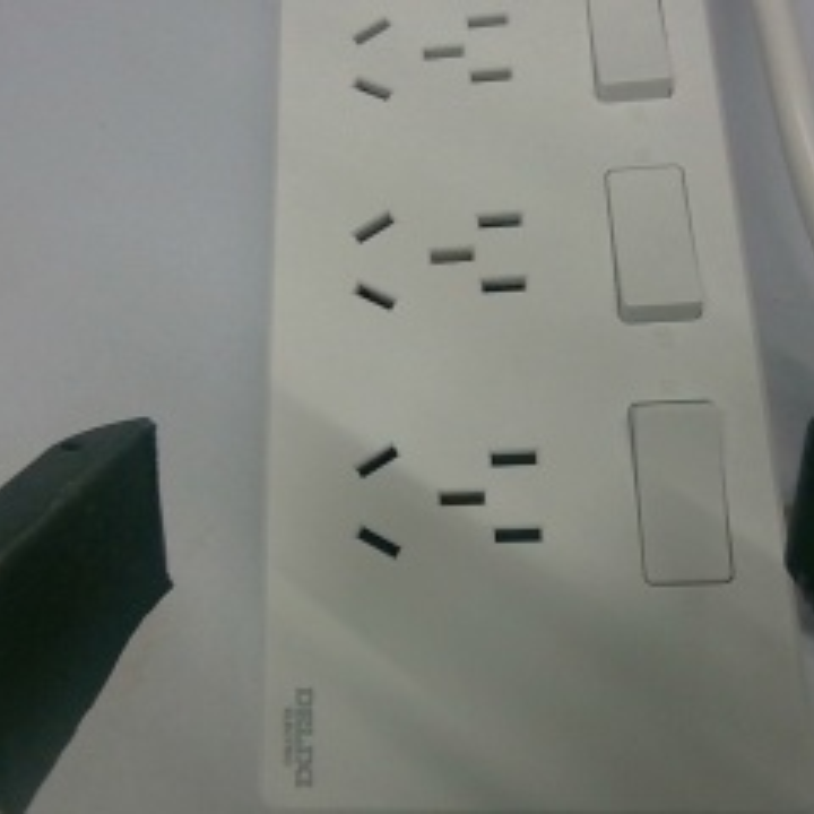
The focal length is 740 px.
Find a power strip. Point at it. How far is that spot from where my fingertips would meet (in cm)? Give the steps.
Where the fingertips would meet: at (464, 449), depth ≈ 11.2 cm
Power strip: at (534, 612), depth ≈ 11.9 cm
Ahead = object depth - fingertip depth = 11.9 - 11.2 = 0.7 cm
Right of the fingertips ≈ 1.2 cm
Down from the fingertips ≈ 2.7 cm
Total distance = sqrt(ahead^2 + right^2 + down^2) = sqrt(0.7^2 + 1.2^2 + 2.7^2) = 3.0 cm
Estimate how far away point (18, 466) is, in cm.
16.6
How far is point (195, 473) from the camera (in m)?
0.16
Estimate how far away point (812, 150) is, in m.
0.13
